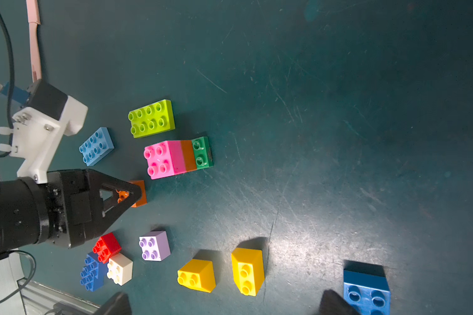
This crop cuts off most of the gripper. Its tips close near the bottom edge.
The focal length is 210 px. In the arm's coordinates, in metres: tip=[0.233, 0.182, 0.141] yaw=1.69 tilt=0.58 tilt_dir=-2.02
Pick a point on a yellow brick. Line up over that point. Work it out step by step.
Yellow brick: pixel (195, 275)
Where the gripper would land: (286, 221)
Error right in the image ≈ -0.091 m
Error up in the image ≈ -0.068 m
Image right, in the arm's axes = (cos(yaw), sin(yaw)) = (cos(1.69), sin(1.69)) = (-0.119, 0.993)
Image up, in the arm's axes = (-sin(yaw), cos(yaw)) = (-0.993, -0.119)
Move = error right × image right + error up × image up = -0.091 × (-0.119, 0.993) + (-0.068) × (-0.993, -0.119) = (0.078, -0.082) m
New position = tip + move = (0.233, 0.182) + (0.078, -0.082) = (0.311, 0.100) m
Length of the move = √(0.078² + (-0.082)²) = 0.113 m
Lined up already (within 0.02 m)? 0.113 ≥ 0.02, so no
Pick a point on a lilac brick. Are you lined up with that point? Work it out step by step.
Lilac brick: pixel (153, 241)
Where the gripper would land: (286, 221)
Error right in the image ≈ -0.162 m
Error up in the image ≈ -0.047 m
Image right, in the arm's axes = (cos(yaw), sin(yaw)) = (cos(1.69), sin(1.69)) = (-0.119, 0.993)
Image up, in the arm's axes = (-sin(yaw), cos(yaw)) = (-0.993, -0.119)
Move = error right × image right + error up × image up = -0.162 × (-0.119, 0.993) + (-0.047) × (-0.993, -0.119) = (0.066, -0.155) m
New position = tip + move = (0.233, 0.182) + (0.066, -0.155) = (0.299, 0.027) m
Length of the move = √(0.066² + (-0.155)²) = 0.168 m
Lined up (within 0.02 m)? 0.168 ≥ 0.02, so no
